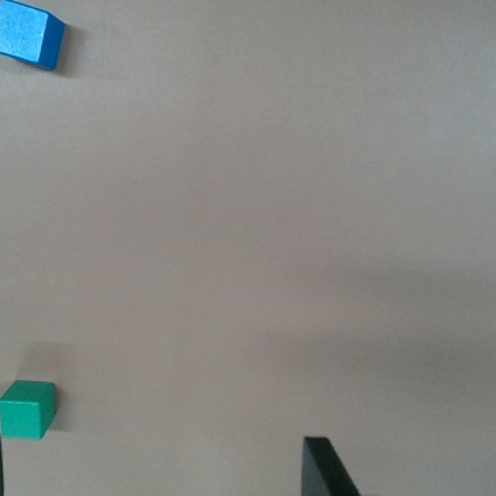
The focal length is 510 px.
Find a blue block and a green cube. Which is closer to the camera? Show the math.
Blue block: at (28, 33), depth ≈ 47.9 cm
Green cube: at (28, 403), depth ≈ 57.7 cm
Depths: 47.9 < 57.7
Closer: blue block
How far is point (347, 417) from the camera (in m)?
0.61
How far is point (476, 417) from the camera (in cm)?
60.1
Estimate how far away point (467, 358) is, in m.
0.58
